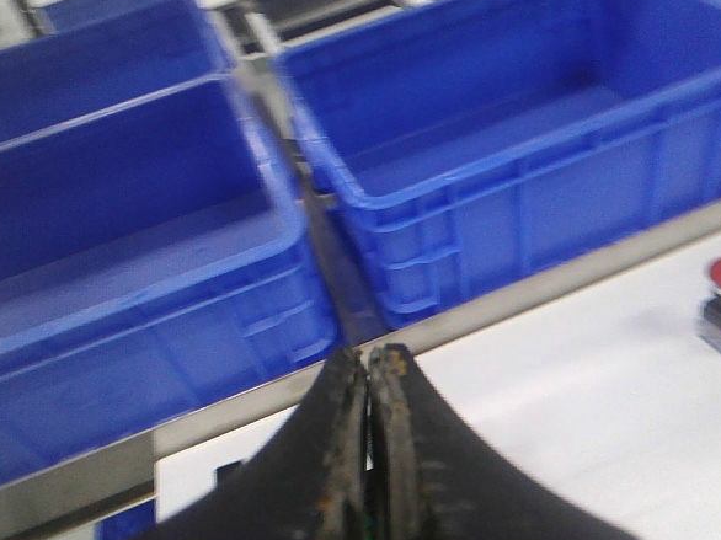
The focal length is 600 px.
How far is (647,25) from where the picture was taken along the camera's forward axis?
0.680m

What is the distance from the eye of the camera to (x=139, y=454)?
55.4 cm

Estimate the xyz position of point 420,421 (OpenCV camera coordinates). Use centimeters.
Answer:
(0.8, 2.1, 8.6)

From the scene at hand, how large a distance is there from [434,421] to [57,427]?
1.691 feet

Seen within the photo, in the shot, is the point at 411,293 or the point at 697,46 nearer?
the point at 411,293

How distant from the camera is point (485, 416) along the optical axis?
1.669 ft

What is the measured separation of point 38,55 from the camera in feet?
2.941

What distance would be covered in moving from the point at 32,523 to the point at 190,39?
699 millimetres

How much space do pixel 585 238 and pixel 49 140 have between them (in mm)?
576

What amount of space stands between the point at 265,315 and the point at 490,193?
0.212 metres

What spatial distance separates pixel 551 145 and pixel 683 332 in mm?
203

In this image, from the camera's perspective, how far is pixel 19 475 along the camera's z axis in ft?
1.764

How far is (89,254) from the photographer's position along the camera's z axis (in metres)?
0.763

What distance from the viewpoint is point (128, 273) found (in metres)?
0.723

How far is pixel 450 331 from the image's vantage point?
58.1 cm

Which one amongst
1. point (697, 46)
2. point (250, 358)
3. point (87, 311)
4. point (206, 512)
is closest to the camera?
point (206, 512)

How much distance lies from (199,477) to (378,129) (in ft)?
1.517

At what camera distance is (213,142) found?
28.51 inches

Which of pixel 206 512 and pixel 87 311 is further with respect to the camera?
pixel 87 311

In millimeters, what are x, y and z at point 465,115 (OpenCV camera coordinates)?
(140, -207, 798)

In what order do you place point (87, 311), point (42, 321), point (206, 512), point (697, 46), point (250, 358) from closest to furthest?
point (206, 512) → point (87, 311) → point (250, 358) → point (697, 46) → point (42, 321)

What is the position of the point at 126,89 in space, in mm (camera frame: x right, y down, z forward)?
(-369, -285, 950)
